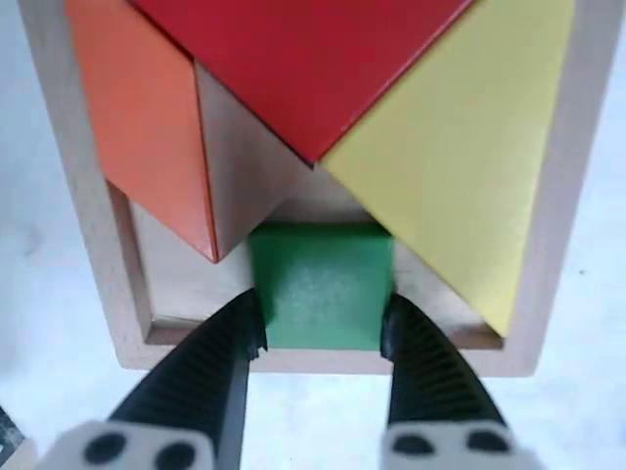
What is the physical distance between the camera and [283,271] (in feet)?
0.40

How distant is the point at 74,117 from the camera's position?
106 mm

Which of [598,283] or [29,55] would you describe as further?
[598,283]

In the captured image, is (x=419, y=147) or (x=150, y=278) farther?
(x=150, y=278)

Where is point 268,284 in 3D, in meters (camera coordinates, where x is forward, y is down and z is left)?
(0.123, 0.016, 0.011)

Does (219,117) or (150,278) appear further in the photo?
(150,278)

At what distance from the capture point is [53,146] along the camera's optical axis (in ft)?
0.37

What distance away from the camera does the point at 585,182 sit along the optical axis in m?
0.12

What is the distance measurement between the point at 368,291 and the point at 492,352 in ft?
0.15

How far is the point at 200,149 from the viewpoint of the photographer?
104 millimetres

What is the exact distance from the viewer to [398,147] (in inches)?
4.13

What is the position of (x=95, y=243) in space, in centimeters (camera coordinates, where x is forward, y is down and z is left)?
(12.1, 0.4, 5.8)

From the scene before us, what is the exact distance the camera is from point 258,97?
9.8 cm

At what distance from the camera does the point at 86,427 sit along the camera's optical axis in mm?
75

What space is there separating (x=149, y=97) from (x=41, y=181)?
0.04 m

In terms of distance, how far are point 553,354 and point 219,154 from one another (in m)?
0.12

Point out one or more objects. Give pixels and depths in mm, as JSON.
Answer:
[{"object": "green square", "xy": [321, 284], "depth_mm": 123}, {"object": "yellow triangle", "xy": [459, 156], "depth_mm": 106}, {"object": "red triangle", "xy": [304, 60], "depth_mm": 95}, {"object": "tray", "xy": [82, 196], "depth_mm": 115}]

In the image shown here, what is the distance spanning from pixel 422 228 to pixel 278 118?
4.6 cm
